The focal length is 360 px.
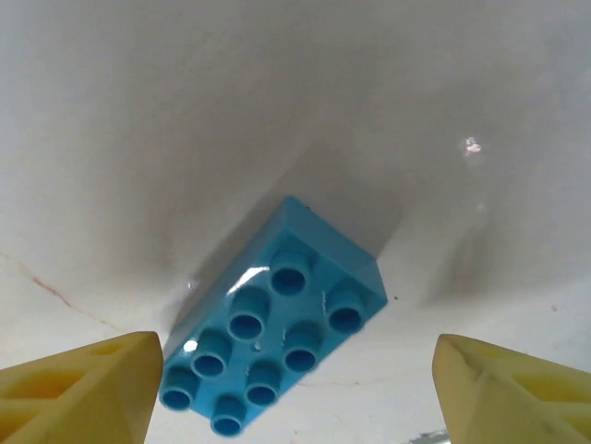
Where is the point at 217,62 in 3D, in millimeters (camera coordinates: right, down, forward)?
(-17, -36, 81)

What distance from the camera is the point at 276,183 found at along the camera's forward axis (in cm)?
9.2

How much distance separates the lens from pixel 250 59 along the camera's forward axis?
8.0 cm

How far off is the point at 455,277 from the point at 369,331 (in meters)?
0.030

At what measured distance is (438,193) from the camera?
0.300ft

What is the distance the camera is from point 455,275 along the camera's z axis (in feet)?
0.332

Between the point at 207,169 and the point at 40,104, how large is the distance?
42mm

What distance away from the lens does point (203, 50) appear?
0.262 ft

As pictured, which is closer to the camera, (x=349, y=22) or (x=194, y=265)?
(x=349, y=22)

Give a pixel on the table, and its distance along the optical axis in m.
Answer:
(185, 111), 0.086 m

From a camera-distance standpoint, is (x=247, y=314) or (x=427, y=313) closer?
(x=247, y=314)

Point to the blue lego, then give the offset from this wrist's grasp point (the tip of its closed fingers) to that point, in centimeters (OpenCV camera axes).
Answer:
(276, 338), offset (-0.6, -0.5, -0.4)

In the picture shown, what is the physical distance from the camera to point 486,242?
97mm

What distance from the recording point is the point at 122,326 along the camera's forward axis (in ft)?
0.377

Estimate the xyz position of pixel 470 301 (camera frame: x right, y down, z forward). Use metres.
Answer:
(0.051, 0.023, 0.105)

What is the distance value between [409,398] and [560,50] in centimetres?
10.9

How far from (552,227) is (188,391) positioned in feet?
0.342

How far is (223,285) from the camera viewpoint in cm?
9.4
